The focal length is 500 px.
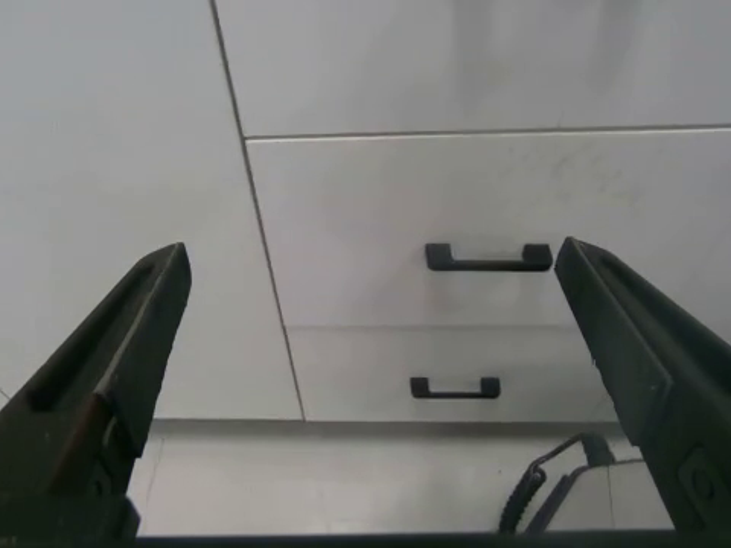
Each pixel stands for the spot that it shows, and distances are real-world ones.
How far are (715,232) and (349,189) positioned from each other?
0.318m

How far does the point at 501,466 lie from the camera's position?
741mm

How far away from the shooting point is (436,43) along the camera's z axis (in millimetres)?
315

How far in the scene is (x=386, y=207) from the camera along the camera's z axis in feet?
1.352

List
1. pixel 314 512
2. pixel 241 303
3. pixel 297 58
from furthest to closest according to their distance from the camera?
1. pixel 314 512
2. pixel 241 303
3. pixel 297 58

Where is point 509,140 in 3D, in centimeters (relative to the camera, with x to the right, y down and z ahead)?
(10.4, -9.7, 36.8)

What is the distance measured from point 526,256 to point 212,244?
280mm

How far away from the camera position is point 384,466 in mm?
733

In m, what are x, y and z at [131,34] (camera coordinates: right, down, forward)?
(-0.146, -0.150, 0.303)

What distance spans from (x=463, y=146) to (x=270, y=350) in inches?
12.70

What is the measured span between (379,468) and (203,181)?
0.521 meters

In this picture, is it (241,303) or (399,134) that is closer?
(399,134)

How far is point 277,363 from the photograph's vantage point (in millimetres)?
585

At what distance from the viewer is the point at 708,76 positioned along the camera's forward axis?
1.104ft

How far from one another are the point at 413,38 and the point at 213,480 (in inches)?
25.89

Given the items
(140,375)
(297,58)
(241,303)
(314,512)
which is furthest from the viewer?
(314,512)

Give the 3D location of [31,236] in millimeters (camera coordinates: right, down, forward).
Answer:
(-299, -33, 427)

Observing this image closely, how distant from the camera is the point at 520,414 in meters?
0.683

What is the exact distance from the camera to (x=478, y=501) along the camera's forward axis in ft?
2.338

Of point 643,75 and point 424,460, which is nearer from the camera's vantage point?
point 643,75

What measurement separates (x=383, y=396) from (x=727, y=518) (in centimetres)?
58.6

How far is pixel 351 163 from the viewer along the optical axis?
1.245 feet

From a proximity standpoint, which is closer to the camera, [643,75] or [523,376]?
[643,75]
